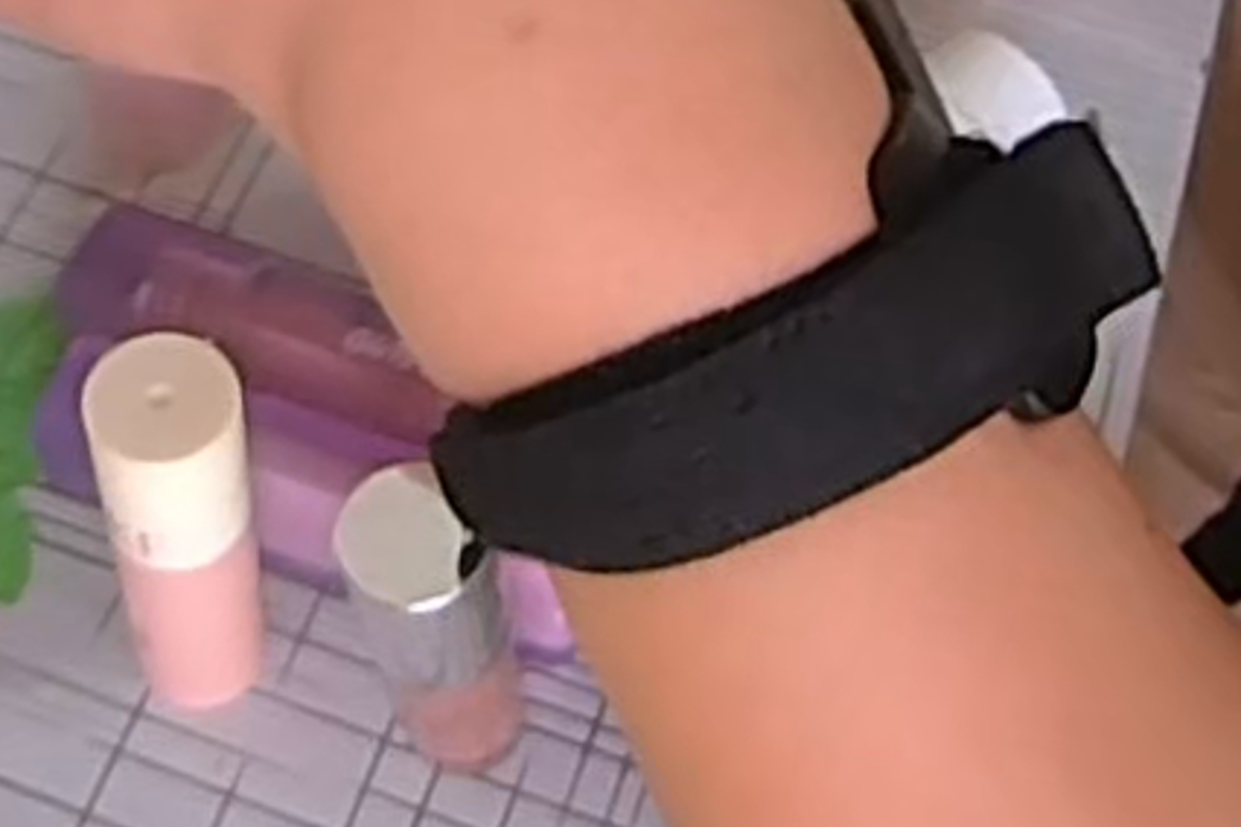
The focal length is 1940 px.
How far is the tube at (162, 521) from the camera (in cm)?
27.0
